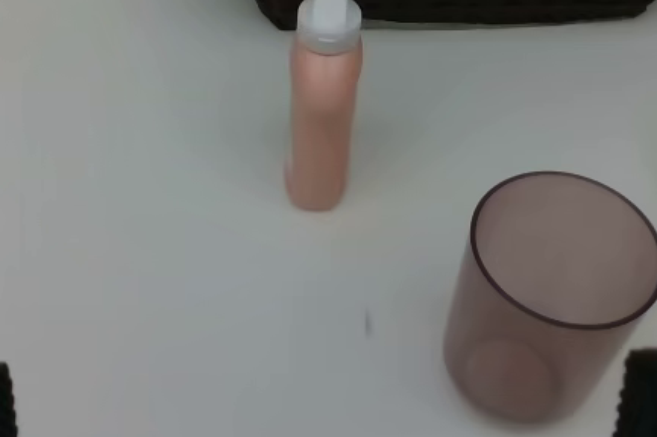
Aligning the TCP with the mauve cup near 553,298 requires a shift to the right.
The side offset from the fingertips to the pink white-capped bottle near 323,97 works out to 1.3 cm right.
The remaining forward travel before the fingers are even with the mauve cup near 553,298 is 24.3 cm.
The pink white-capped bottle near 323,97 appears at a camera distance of 41.0 cm.
